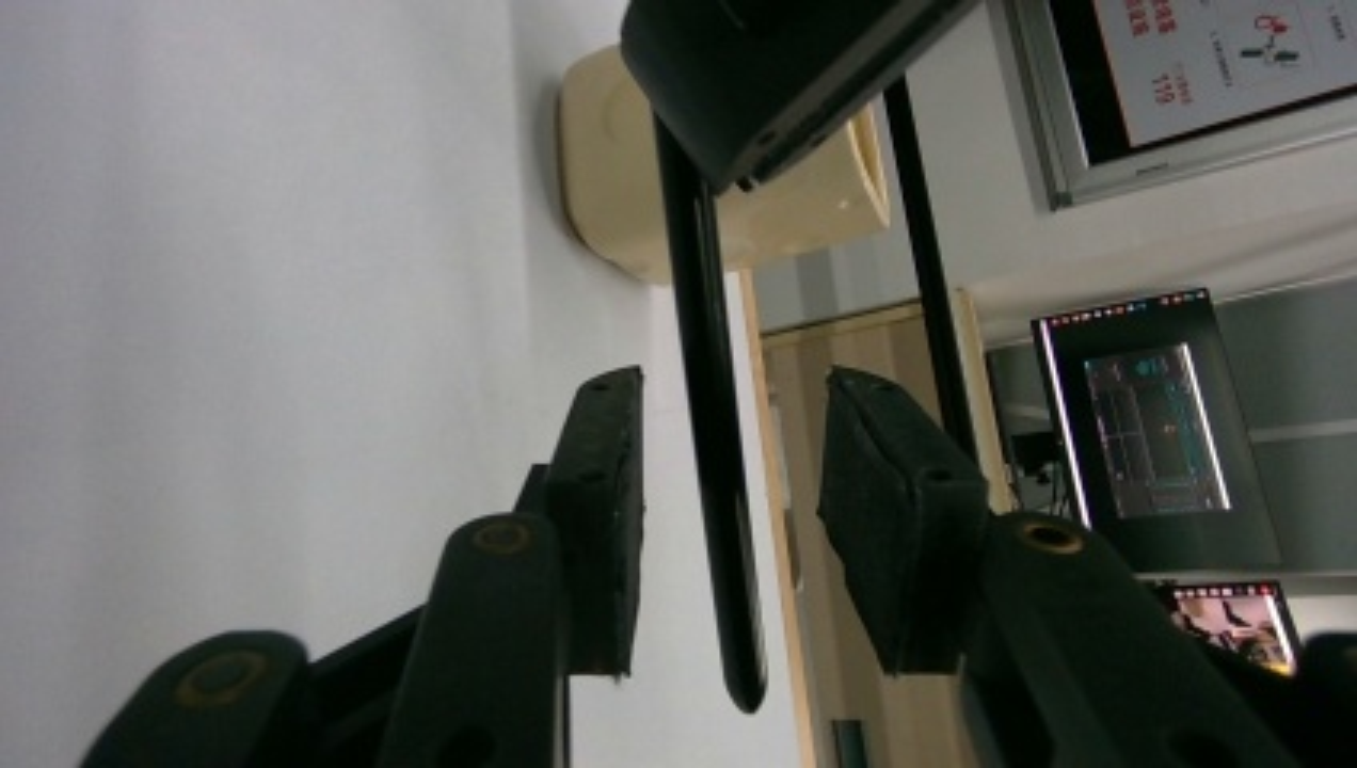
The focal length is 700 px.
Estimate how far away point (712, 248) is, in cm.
9.9
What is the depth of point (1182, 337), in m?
1.561
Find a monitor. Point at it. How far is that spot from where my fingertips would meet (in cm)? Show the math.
Where the fingertips would meet: at (732, 424), depth: about 11.2 cm
Monitor: at (1147, 417), depth: about 154.9 cm
Ahead = object depth - fingertip depth = 154.9 - 11.2 = 143.7 cm
Right of the fingertips: about 104.5 cm
Down from the fingertips: about 7.0 cm
Distance = sqrt(ahead^2 + right^2 + down^2) = sqrt(143.7^2 + 104.5^2 + 7.0^2) = 177.8 cm
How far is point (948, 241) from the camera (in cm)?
136.8
